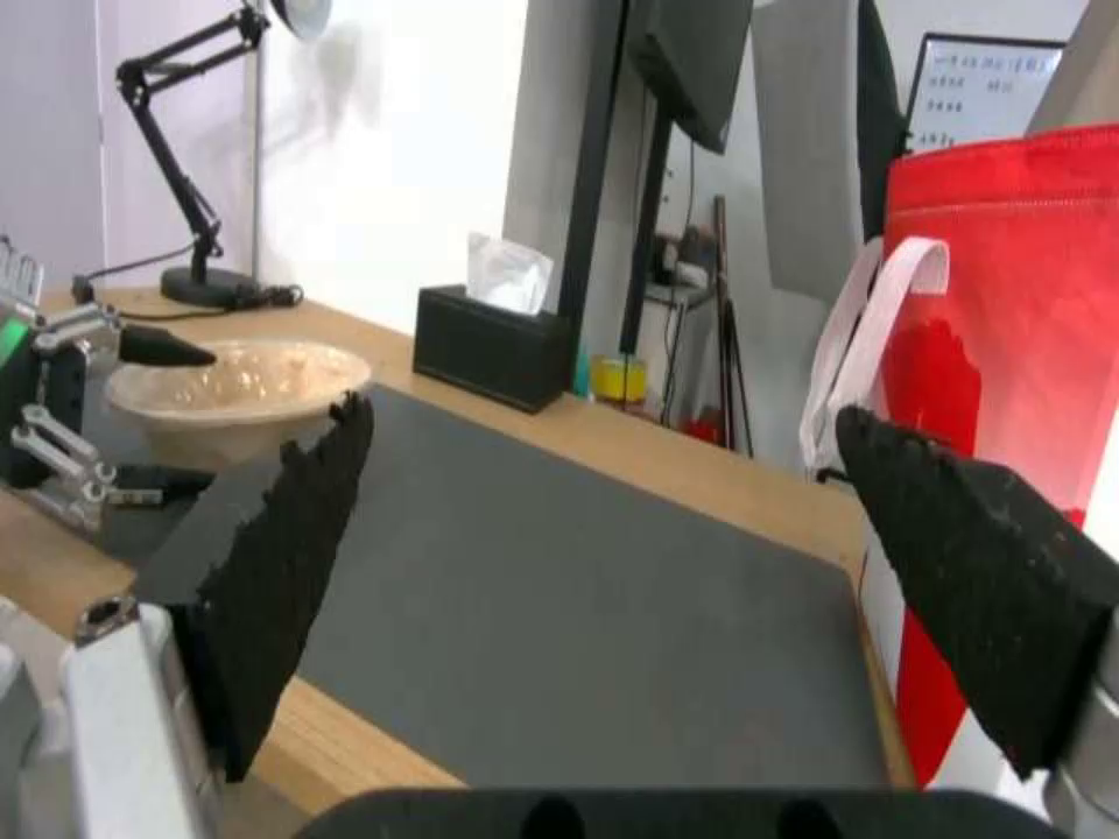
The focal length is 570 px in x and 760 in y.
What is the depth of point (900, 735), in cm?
39.2
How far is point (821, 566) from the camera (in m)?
0.577
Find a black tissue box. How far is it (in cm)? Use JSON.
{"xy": [507, 357], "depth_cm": 79.4}
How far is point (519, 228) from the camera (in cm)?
99.5
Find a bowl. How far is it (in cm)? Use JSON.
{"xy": [223, 415], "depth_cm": 40.2}
